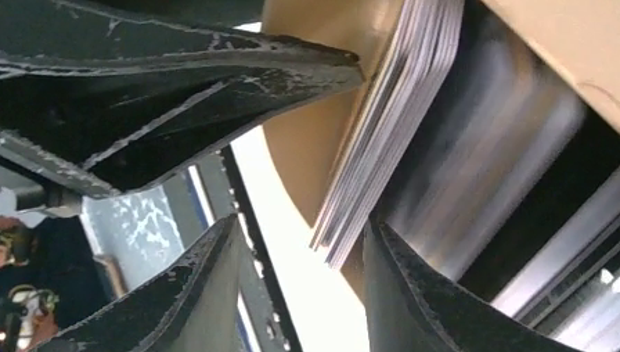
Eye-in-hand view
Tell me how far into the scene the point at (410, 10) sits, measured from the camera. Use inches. 5 inches
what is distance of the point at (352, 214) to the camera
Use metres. 0.16 metres
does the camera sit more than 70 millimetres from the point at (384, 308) yes
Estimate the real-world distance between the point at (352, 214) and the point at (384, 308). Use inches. 2 inches
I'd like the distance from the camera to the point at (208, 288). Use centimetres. 10 centimetres
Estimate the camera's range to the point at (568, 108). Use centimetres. 11 centimetres
